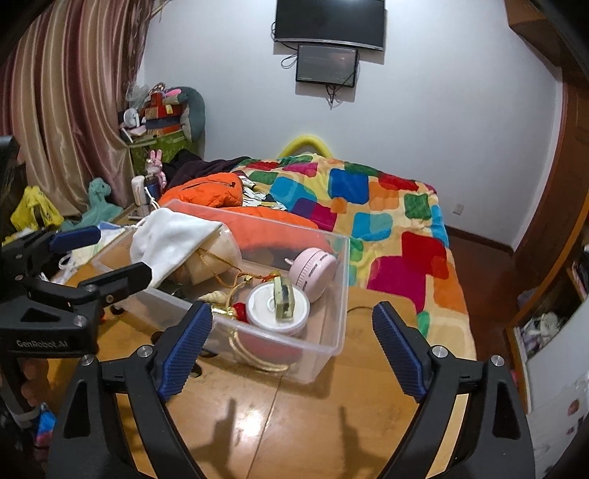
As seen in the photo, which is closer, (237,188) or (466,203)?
(237,188)

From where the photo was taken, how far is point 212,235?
9.85 inches

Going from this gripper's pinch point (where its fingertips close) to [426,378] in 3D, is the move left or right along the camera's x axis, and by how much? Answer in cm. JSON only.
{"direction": "right", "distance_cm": 4.5}

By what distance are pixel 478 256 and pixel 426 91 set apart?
1.347 meters

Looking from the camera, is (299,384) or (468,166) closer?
(299,384)

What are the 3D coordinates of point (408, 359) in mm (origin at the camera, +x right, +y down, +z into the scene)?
(44, 42, 68)

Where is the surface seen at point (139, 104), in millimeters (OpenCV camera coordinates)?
(-1319, -1231, 1380)

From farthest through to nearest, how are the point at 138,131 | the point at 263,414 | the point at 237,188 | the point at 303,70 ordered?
the point at 138,131, the point at 303,70, the point at 237,188, the point at 263,414

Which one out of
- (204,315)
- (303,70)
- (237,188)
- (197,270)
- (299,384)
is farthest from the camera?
(303,70)

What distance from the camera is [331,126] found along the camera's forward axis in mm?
1430

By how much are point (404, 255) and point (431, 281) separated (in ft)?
0.327

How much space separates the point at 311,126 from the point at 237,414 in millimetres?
1657

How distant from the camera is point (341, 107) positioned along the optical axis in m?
1.328

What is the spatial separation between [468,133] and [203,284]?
6.041ft

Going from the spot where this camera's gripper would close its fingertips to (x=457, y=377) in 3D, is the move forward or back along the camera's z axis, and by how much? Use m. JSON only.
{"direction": "back", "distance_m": 0.079}

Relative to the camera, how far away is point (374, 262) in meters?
0.545

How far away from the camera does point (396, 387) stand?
18.5 cm

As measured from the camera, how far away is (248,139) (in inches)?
64.16

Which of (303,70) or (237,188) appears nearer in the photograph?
(237,188)

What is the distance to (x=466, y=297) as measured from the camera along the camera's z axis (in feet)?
3.555

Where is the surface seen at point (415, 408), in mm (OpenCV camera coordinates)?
(129, 168, 161)

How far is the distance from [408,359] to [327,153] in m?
1.642

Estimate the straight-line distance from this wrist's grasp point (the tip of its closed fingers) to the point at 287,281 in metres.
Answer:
0.087

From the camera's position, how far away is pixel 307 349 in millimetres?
143

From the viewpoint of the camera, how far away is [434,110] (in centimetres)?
112.3

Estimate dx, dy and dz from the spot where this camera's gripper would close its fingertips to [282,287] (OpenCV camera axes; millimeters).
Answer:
(-8, 3, 77)

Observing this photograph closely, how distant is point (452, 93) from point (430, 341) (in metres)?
1.614
